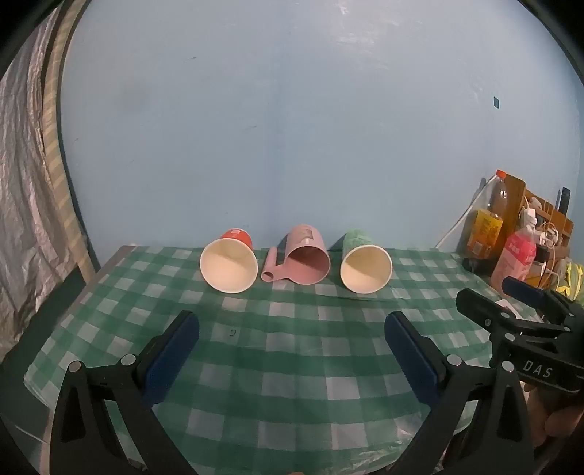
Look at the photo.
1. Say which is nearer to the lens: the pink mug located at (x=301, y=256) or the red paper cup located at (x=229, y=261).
The red paper cup.
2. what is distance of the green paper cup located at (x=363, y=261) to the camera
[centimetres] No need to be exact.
About 38 centimetres.
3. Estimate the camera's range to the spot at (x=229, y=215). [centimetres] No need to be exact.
About 43 centimetres.
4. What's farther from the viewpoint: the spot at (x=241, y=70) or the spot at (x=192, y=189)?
The spot at (x=192, y=189).
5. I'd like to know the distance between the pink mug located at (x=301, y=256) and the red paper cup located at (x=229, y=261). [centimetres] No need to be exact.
About 13 centimetres.
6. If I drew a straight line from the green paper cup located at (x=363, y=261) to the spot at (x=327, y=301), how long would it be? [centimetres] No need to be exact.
About 10 centimetres.
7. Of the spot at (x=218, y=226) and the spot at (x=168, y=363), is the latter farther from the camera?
No.
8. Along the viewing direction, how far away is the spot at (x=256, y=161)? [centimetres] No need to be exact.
About 39 centimetres.
